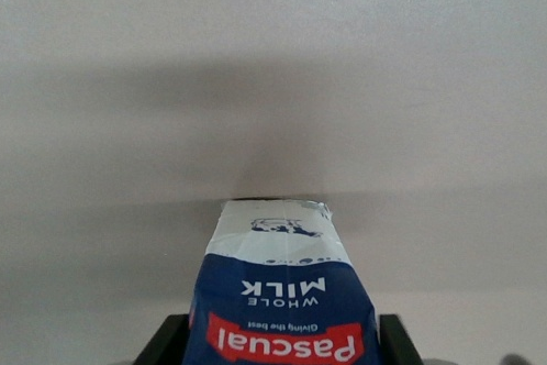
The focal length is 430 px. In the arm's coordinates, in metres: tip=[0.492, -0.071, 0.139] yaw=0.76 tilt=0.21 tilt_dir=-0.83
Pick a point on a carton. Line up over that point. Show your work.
Carton: at (281, 320)
Going straight down, the gripper lands at: (294, 195)
Gap right in the picture ~ 0.002 m
Gap up in the picture ~ 0.027 m (measured in the arm's xy plane; from this camera angle, the point appears below the landing spot)
Picture right, in the arm's axes = (cos(yaw), sin(yaw)) = (cos(0.76), sin(0.76)) = (0.725, 0.689)
Picture up, in the arm's axes = (-sin(yaw), cos(yaw)) = (-0.689, 0.725)
Move = gap right * picture right + gap up * picture up = 0.002 * (0.725, 0.689) + 0.027 * (-0.689, 0.725) = (-0.017, 0.021) m
Target = tip + move = (0.492, -0.071) + (-0.017, 0.021) = (0.475, -0.050) m
Length of the move = sqrt((-0.017)**2 + 0.021**2) = 0.027 m
Lined up to begin with (within 0.02 m)? 0.027 >= 0.02, so no
